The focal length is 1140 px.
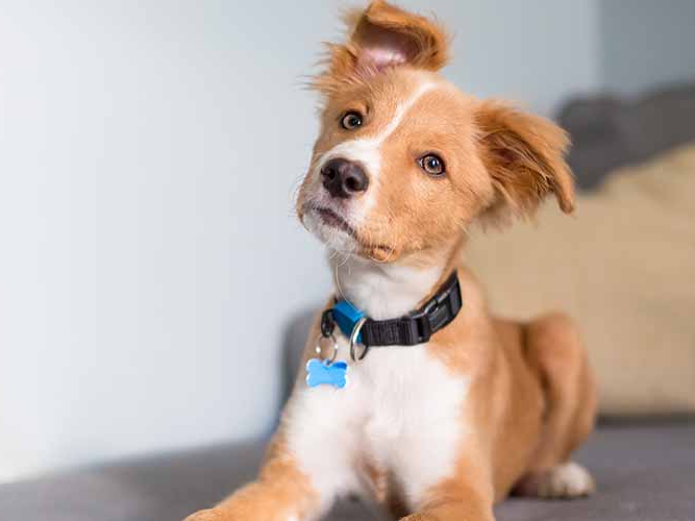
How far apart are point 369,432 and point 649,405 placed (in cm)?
168

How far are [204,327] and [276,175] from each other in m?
0.50

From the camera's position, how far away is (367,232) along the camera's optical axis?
1855 millimetres

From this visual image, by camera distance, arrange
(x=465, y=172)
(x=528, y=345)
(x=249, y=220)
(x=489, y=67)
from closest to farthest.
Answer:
(x=465, y=172), (x=528, y=345), (x=249, y=220), (x=489, y=67)

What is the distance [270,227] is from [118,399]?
0.69 metres

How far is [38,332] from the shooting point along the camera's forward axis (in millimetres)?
2567

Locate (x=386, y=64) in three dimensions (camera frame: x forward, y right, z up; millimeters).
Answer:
(2257, 76, 388)

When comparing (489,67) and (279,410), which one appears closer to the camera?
(279,410)

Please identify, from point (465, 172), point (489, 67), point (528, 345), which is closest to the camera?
point (465, 172)

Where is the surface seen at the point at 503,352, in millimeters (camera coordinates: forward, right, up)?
(2375, 321, -190)

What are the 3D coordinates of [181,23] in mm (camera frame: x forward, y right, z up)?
(2871, -421, 604)

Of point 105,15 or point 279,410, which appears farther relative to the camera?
point 279,410

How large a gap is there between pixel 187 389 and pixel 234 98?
2.58 feet

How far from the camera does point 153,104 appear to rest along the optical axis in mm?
2807

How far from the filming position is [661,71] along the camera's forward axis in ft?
15.3

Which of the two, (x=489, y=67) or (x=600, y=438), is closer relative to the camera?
(x=600, y=438)

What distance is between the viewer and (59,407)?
2.63 metres

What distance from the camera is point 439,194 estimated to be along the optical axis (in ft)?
6.58

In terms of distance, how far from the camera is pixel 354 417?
6.71 feet

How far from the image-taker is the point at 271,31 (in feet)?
10.3

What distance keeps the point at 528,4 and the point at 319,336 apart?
253cm

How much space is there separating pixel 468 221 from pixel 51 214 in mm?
1013

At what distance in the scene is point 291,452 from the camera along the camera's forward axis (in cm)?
204
